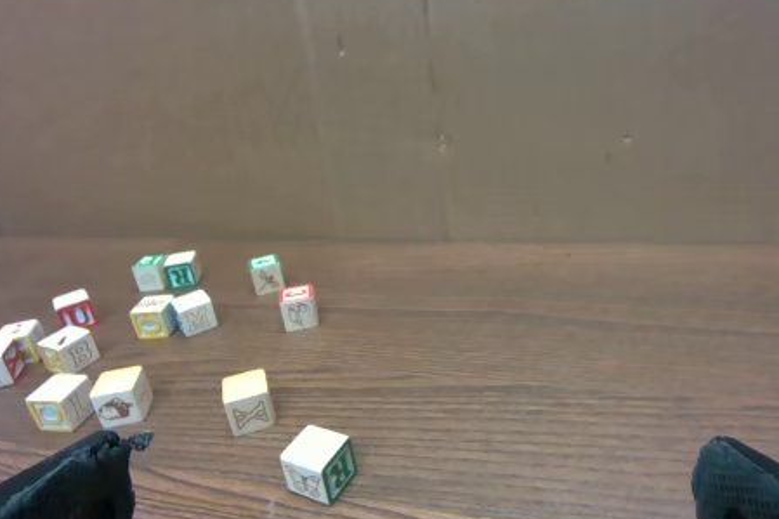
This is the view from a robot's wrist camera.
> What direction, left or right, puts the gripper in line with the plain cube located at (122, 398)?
left
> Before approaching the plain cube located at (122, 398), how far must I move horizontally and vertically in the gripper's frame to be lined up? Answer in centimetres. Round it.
22 cm left; 19 cm down
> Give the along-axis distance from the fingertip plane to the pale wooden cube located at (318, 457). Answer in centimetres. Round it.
approx. 17 cm
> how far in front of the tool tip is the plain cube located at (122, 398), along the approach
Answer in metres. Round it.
approx. 0.25 m
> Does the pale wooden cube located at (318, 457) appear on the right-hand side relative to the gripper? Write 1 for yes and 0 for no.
0
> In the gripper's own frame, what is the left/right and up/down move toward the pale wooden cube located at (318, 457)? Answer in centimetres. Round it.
6 cm left; 16 cm down
